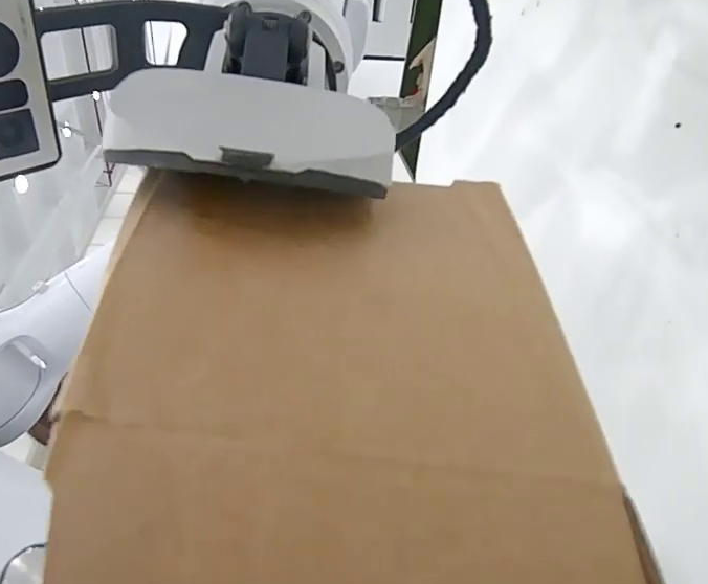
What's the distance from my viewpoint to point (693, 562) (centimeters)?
Somewhere near 25.0 cm.

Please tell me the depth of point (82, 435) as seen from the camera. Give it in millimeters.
Point (82, 435) sits about 60 mm away.

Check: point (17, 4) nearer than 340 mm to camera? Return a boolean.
true

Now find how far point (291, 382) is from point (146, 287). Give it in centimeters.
That's roughly 3.0 cm.

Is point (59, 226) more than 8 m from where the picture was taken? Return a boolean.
false

